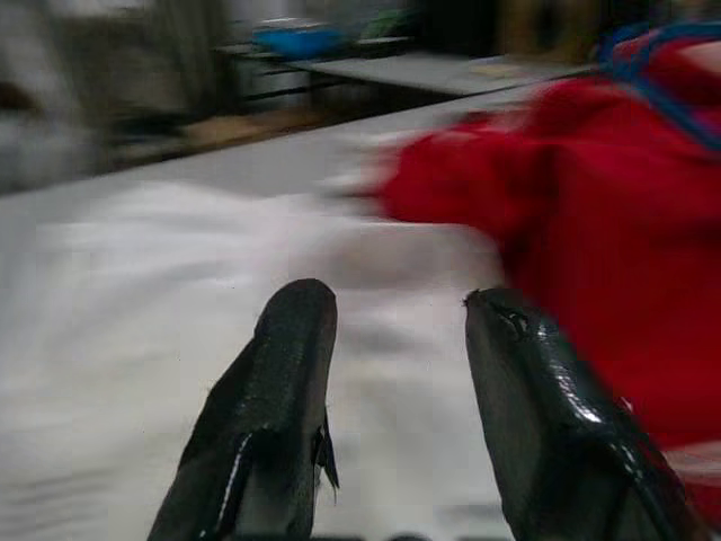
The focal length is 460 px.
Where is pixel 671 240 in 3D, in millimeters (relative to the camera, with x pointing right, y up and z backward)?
(122, 11, -183)

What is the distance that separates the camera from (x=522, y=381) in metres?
0.068

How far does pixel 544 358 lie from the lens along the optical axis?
0.067 meters

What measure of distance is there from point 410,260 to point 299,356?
17.3cm

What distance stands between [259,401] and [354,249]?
17.9cm

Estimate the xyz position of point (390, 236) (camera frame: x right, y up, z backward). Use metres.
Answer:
(0.013, 0.017, -0.234)

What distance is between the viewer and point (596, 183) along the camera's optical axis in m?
0.193

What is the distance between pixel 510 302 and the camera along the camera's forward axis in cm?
8.2

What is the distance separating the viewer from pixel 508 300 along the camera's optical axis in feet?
0.272

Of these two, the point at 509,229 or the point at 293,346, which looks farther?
the point at 509,229

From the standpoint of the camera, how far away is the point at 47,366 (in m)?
0.222

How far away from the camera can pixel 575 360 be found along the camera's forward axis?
6.8 centimetres

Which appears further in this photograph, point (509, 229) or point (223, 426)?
point (509, 229)

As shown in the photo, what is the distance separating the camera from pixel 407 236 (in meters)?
0.234

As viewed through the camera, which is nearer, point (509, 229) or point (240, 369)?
point (240, 369)

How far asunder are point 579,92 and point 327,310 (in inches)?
9.64

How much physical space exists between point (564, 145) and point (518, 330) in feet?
0.515

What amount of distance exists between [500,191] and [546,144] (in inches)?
1.21

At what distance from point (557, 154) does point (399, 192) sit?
138 millimetres

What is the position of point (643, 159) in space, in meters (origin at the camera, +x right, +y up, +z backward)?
(0.119, 0.047, -0.196)

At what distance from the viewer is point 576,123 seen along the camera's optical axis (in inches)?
10.33
